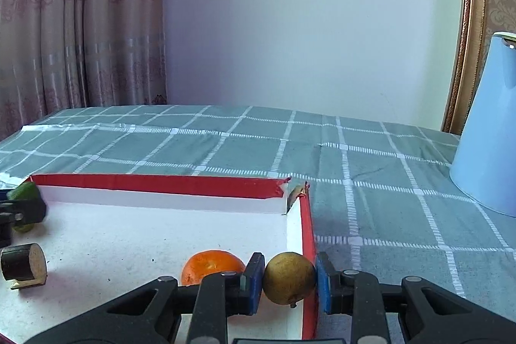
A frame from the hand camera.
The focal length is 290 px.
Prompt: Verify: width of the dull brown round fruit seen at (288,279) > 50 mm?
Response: No

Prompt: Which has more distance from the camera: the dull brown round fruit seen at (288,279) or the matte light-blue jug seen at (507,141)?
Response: The matte light-blue jug

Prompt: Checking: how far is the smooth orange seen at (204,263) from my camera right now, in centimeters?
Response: Approximately 16.7 cm

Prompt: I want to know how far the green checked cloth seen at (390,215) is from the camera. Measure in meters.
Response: Approximately 0.282 m

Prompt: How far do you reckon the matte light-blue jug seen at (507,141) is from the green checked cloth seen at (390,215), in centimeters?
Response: Approximately 18.8 cm

